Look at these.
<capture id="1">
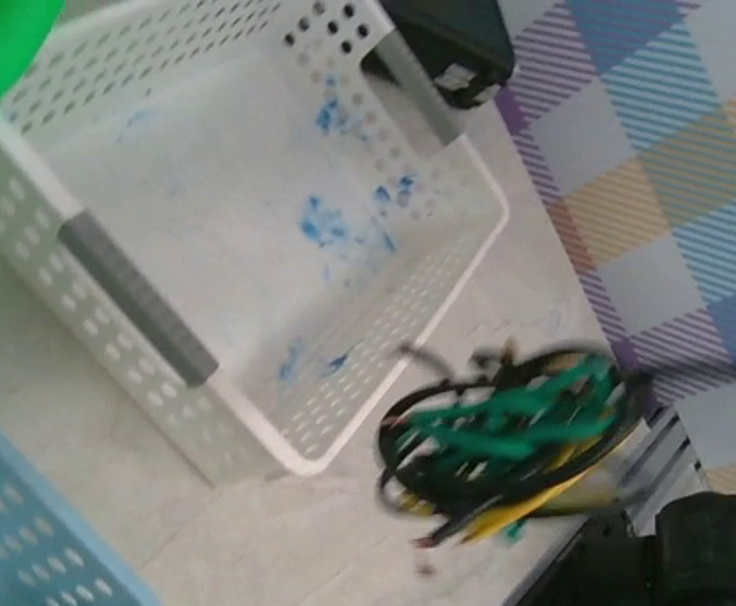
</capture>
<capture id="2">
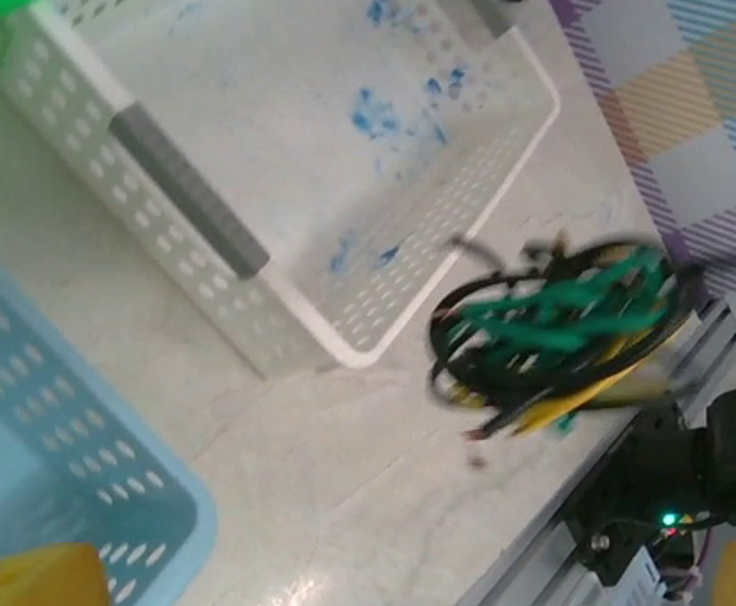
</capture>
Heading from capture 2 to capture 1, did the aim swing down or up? up
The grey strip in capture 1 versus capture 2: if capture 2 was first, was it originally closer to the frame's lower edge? no
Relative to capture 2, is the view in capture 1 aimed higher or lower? higher
